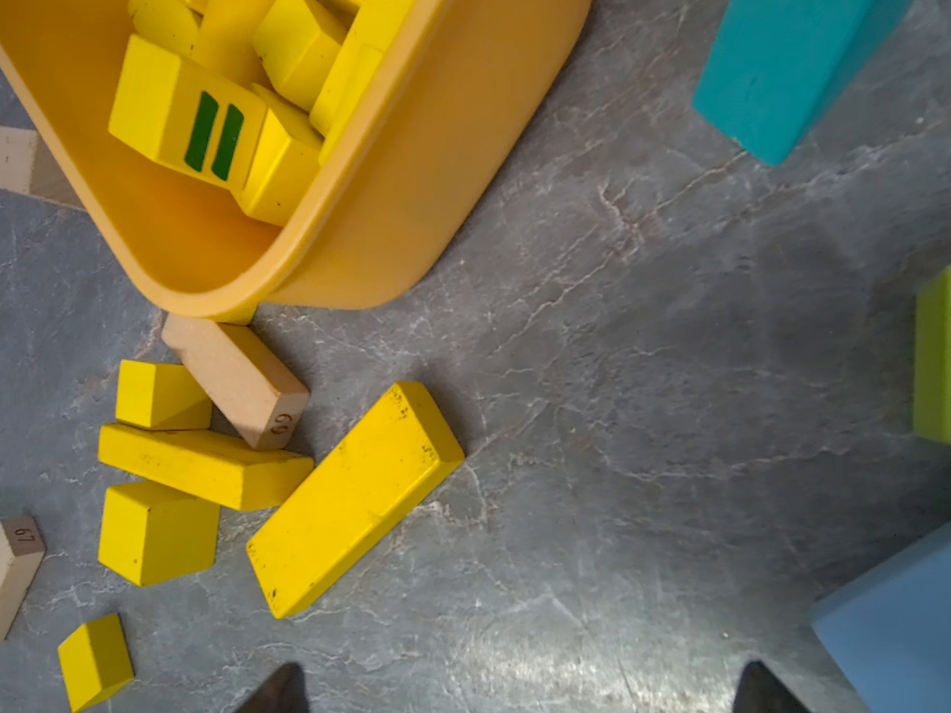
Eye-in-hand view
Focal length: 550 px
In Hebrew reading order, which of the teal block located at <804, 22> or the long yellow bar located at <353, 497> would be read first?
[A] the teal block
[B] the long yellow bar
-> A
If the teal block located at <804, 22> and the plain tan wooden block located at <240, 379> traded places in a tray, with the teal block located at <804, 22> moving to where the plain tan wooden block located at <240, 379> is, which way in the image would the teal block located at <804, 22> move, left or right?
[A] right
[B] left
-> B
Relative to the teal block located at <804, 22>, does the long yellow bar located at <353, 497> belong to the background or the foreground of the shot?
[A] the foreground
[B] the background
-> B
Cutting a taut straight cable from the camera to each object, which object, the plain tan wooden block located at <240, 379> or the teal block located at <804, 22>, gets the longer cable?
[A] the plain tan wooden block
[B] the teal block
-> A
